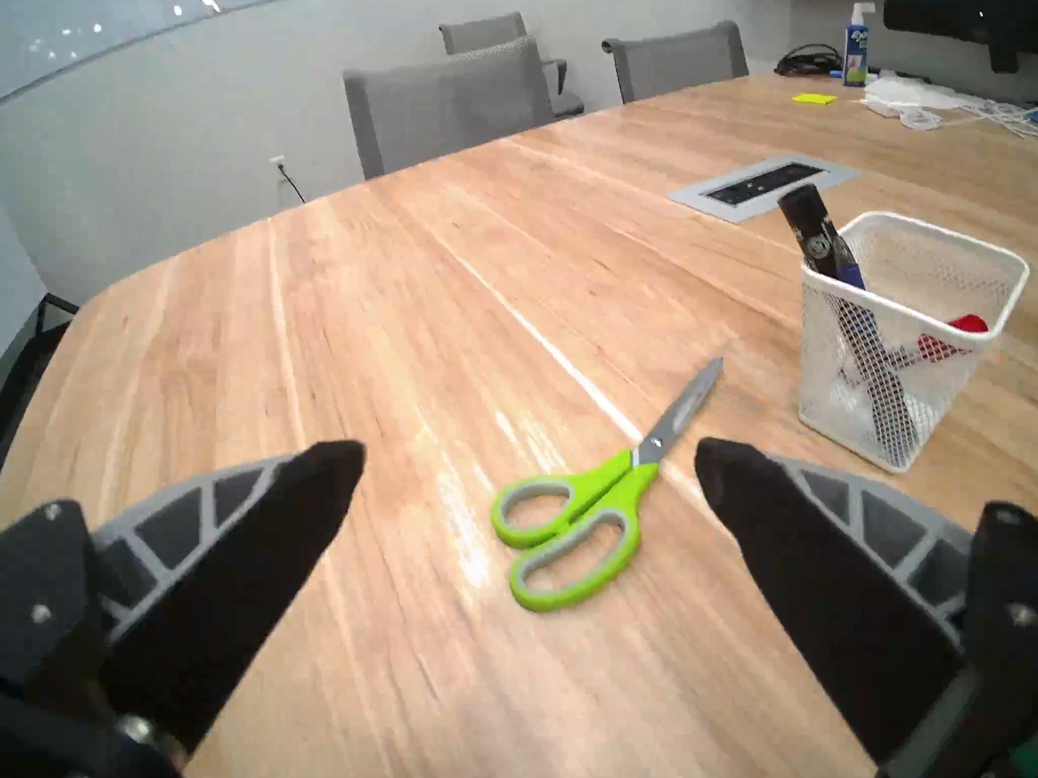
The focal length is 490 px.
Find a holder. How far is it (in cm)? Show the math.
Location: (912, 342)
Edge pixels: (800, 278), (973, 375)
Apparent span = √((973 − 800)² + (375 − 278)²) = 198 px
Actual span ≈ 8.9 cm
Distance from the camera = focal length × actual span / apparent span = 490 × 8.9 / 198 = 22.0 cm
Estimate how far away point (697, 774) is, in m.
0.16
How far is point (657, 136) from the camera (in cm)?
85.0
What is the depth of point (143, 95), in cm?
189.2
